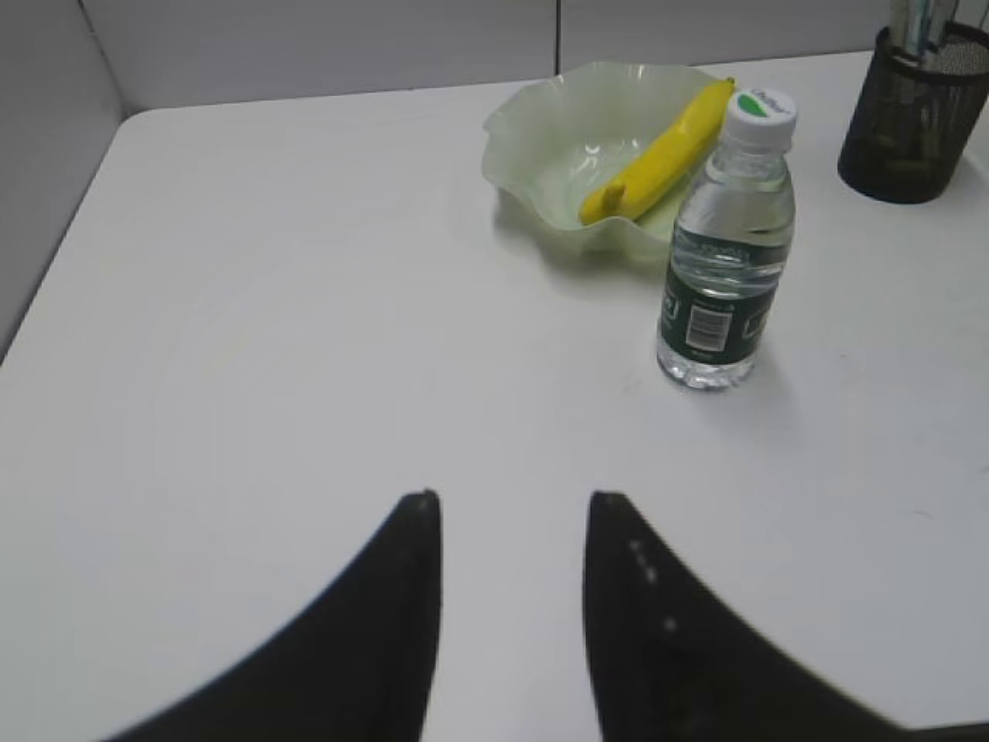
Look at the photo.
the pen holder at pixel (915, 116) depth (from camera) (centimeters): 51.3
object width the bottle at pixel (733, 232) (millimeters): 56
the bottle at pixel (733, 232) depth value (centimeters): 36.5
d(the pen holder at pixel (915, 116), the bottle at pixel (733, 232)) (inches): 9.6
